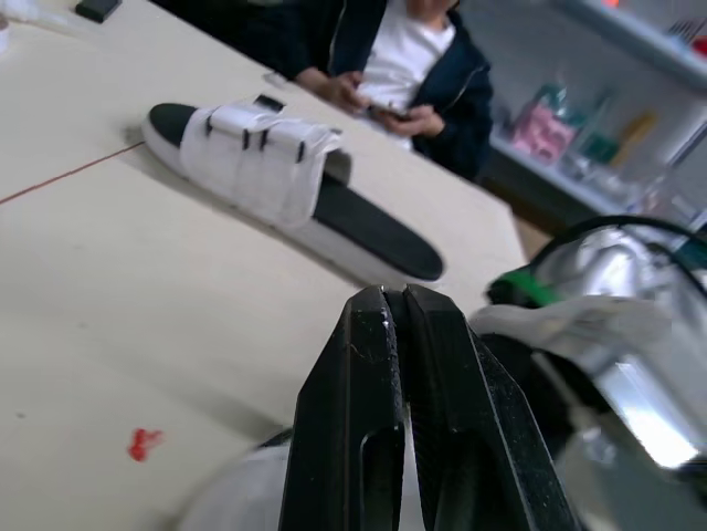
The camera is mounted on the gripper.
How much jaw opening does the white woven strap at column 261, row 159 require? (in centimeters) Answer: 10.5
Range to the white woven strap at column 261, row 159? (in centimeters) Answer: 31.0
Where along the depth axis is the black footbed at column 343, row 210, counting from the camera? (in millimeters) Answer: 353
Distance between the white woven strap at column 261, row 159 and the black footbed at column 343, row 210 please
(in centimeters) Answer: 7.8
